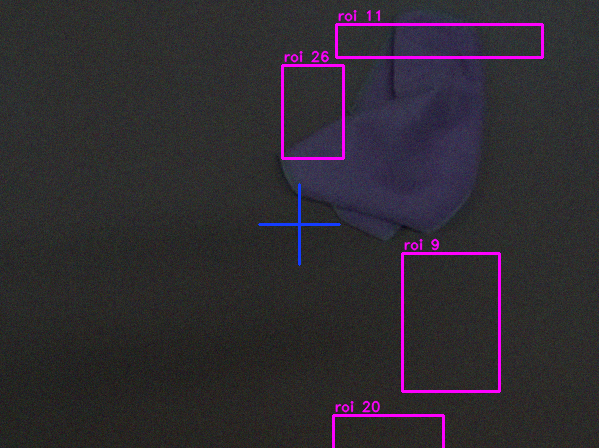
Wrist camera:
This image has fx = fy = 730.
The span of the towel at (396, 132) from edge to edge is 121 mm.
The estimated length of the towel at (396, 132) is 182 mm.
